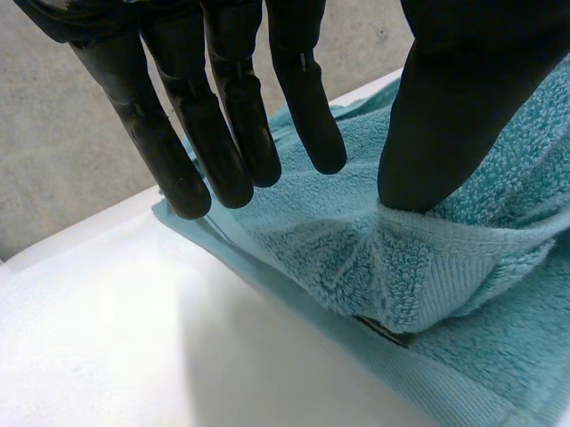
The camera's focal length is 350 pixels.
Work out how far the spot at (104, 179) is from the camera's viewpoint. [m] A rough figure will do.

0.59 m

Work out how far the spot at (33, 382) is from the camera's viewpoint. [m] A rough figure will do.

0.21 m

Work out how far the spot at (45, 374) is from the camera's viewpoint. [m] A rough figure will do.

0.21 m

Work out how far the spot at (118, 157) is from the camera's viewpoint. [m] A rough figure will do.

0.58 m

Work out how far the spot at (4, 129) is from the camera's viewpoint. [m] A rough figure will do.

0.52 m

Work out how far the spot at (87, 105) is from the camera's viewpoint. [m] A rough figure will do.

0.55 m

